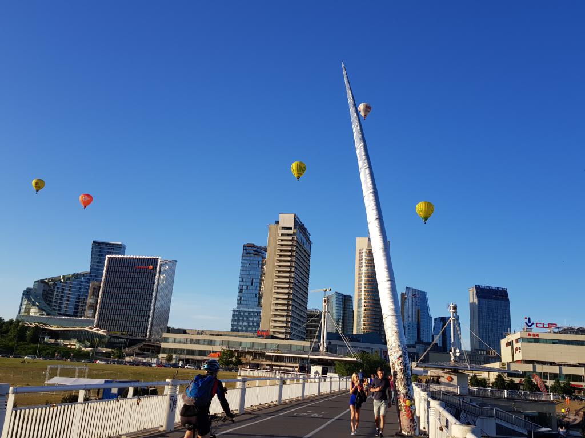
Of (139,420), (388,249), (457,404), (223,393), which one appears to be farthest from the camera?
(457,404)

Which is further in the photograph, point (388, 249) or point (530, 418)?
point (530, 418)

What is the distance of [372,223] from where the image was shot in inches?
581

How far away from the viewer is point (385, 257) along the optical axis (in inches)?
560

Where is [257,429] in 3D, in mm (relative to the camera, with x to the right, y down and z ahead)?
(-1011, 6173, 13906)

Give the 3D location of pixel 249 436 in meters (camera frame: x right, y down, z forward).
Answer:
(-1.13, 5.73, 12.50)

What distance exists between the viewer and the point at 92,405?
32.7 feet

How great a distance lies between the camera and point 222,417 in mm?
7516

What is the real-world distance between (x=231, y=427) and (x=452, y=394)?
36.5 m

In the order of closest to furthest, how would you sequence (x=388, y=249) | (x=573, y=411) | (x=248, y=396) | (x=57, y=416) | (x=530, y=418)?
(x=57, y=416)
(x=388, y=249)
(x=248, y=396)
(x=530, y=418)
(x=573, y=411)

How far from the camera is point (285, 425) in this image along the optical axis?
1531 cm

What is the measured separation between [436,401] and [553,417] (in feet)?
191

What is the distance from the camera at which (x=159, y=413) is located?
12.5 m

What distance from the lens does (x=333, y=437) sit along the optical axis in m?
13.9

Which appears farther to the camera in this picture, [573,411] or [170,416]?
[573,411]

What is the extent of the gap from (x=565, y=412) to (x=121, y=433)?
248 feet

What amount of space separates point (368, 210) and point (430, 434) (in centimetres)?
675

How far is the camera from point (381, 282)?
1409cm

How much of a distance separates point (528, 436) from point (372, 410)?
2489 centimetres

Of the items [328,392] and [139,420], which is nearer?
[139,420]

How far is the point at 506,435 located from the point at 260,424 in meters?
32.1

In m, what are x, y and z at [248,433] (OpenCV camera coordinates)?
(-1.20, 5.91, 13.09)

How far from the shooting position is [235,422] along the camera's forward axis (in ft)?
48.8
